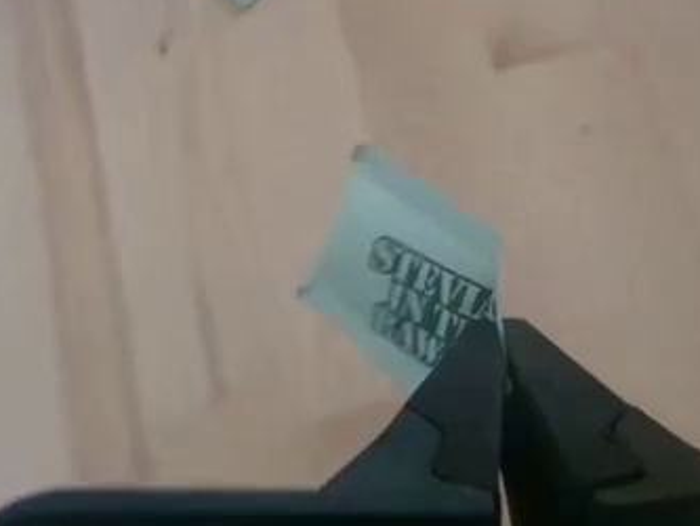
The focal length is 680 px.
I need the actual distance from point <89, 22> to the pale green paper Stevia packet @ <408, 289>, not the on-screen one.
The distance is about 0.228 m.

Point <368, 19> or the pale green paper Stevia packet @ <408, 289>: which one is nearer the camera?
The pale green paper Stevia packet @ <408, 289> is in front.

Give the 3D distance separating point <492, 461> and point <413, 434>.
approx 0.009 m

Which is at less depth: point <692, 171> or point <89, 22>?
point <692, 171>

